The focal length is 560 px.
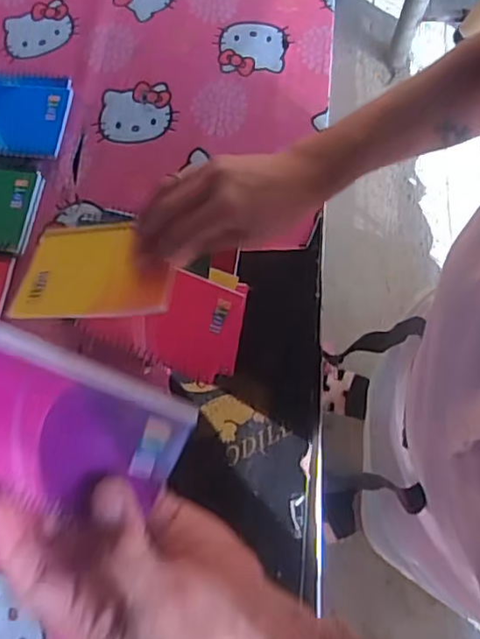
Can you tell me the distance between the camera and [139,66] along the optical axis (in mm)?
605

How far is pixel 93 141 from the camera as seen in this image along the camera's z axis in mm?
597

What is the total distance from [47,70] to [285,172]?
0.358 metres

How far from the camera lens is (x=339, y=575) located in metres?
1.386

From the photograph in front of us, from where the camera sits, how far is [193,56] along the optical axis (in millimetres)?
608

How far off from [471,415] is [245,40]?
49.7cm

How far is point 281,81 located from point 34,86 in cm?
27.6

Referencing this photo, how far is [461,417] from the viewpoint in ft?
1.006

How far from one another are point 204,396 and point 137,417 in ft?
0.863

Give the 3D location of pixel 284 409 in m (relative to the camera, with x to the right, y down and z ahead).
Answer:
(0.043, 0.069, 0.558)

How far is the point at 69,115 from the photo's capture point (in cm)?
59.3

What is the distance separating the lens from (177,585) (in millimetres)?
320

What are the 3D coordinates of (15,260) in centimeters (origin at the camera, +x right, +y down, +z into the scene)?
(-21.8, -6.7, 57.3)

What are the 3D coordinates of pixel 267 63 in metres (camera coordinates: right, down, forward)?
(0.032, -0.299, 0.601)

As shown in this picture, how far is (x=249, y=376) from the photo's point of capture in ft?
1.842

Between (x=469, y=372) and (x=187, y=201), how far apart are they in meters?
0.217

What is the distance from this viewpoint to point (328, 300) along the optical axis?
1.406 m
